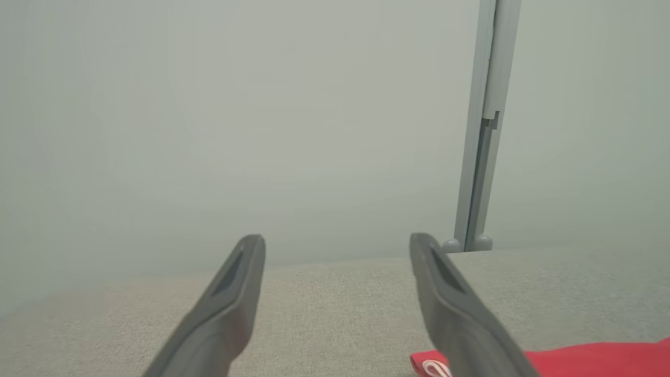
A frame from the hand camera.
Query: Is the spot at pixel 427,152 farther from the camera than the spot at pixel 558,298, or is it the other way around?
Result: the spot at pixel 427,152
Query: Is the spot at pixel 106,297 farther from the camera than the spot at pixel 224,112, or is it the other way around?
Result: the spot at pixel 224,112
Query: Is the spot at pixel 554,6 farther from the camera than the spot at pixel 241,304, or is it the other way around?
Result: the spot at pixel 554,6
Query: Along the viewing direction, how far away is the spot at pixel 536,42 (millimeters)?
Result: around 668 mm
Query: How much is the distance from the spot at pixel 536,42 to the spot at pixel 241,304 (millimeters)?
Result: around 765 mm
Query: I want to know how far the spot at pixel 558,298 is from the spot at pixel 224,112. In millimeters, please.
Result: around 565 mm
